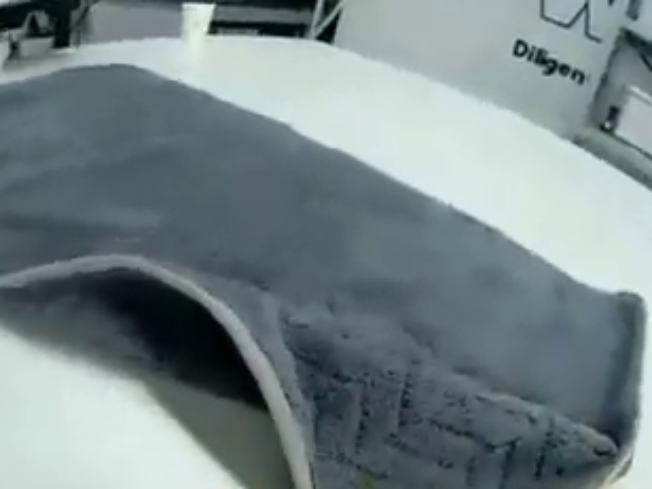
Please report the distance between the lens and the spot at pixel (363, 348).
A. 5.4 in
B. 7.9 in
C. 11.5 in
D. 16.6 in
B. 7.9 in
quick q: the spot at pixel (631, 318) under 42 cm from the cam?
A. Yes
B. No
A. Yes
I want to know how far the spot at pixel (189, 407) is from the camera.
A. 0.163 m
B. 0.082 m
A. 0.163 m
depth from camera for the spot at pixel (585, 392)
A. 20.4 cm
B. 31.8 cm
A. 20.4 cm
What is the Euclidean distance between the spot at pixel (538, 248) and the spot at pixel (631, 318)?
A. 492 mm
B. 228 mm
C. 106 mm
C. 106 mm
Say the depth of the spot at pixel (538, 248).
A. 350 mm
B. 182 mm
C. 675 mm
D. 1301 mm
A. 350 mm
